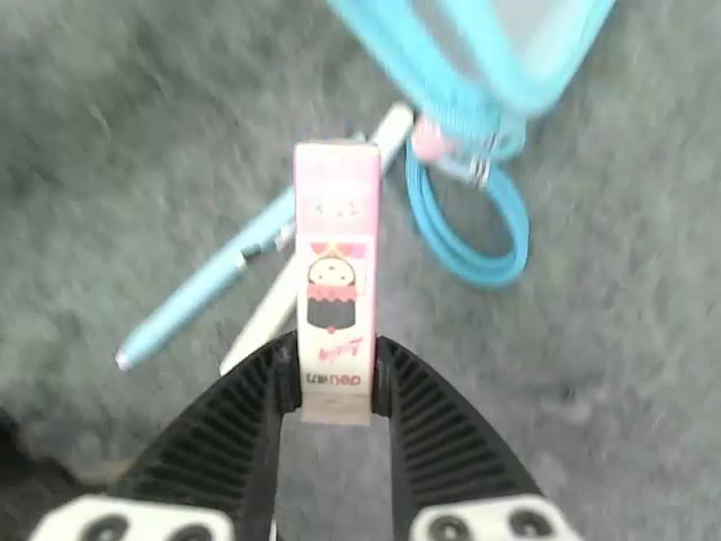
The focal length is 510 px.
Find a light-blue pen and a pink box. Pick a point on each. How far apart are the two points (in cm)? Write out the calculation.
Light-blue pen: pixel (216, 275), depth ≈ 22.2 cm
Pink box: pixel (336, 175), depth ≈ 10.6 cm
Gap in the image plane ≈ 6.4 cm
Depth gap = 22.2 - 10.6 = 11.6 cm
Total distance = √(gap in the image plane² + depth gap²) = √(6.4² + 11.6²) = 13.2 cm
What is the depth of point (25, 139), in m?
0.21
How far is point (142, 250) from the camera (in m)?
0.22
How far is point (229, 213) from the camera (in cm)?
22.4
